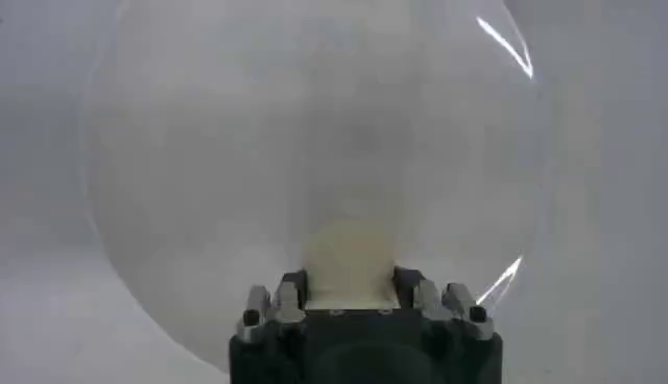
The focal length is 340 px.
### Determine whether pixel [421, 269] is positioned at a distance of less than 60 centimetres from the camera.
Yes.

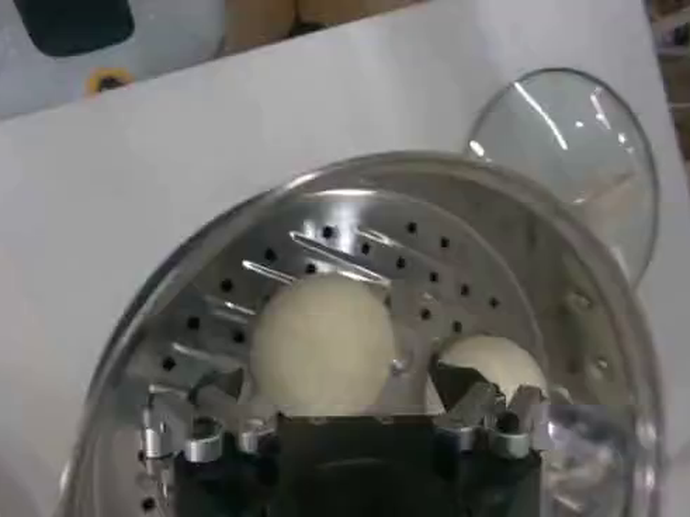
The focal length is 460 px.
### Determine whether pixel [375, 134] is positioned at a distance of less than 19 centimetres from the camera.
No.

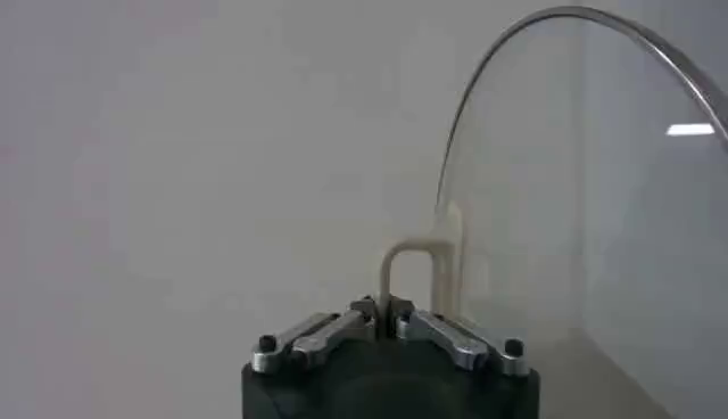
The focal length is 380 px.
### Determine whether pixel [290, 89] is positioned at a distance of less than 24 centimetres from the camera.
No.

